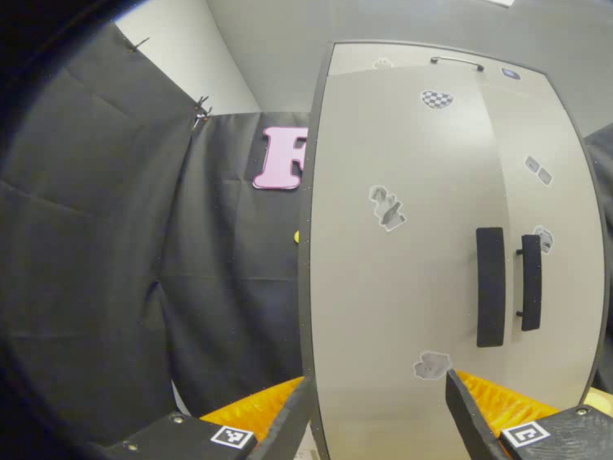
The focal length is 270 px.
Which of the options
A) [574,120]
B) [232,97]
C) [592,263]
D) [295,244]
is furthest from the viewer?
[232,97]

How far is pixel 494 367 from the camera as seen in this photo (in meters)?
0.249

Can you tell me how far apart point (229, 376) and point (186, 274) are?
0.430 metres

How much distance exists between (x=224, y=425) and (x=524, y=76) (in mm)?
764

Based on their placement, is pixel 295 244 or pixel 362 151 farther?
pixel 295 244

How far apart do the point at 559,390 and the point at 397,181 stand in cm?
51.2

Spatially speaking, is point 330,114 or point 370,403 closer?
point 370,403

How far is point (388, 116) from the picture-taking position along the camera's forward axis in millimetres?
368

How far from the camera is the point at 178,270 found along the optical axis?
0.872 m

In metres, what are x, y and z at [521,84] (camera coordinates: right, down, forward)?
(0.429, -0.387, 0.339)

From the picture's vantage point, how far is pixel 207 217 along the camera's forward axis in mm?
952

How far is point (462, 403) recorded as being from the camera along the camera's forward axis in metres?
0.079

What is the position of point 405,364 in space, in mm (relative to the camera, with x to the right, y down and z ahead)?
(124, 208, 291)

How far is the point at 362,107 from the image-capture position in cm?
38.3

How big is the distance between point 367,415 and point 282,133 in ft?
3.773

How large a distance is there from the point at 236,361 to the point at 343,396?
2.006 feet

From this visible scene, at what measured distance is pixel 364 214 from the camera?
34.5 cm

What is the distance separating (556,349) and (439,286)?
0.867 feet

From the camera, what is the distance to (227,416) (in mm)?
84

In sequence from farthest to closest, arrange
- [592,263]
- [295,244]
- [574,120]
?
[295,244] → [574,120] → [592,263]

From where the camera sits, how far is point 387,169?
1.146 feet

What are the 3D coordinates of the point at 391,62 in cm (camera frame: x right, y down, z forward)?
(13.8, -38.4, 40.2)

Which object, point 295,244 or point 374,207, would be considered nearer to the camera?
point 374,207
